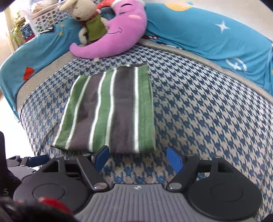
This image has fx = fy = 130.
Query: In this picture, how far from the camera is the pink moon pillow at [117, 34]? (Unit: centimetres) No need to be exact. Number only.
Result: 33
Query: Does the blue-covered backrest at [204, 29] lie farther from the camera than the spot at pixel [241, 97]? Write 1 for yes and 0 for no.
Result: 1
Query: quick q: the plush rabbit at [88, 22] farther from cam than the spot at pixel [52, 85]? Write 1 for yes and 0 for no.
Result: 1
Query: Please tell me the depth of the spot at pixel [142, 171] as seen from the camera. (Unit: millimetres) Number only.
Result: 190
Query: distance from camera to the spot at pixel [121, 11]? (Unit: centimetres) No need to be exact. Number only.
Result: 33
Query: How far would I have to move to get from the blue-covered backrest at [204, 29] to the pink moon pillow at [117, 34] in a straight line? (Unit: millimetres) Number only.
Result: 289
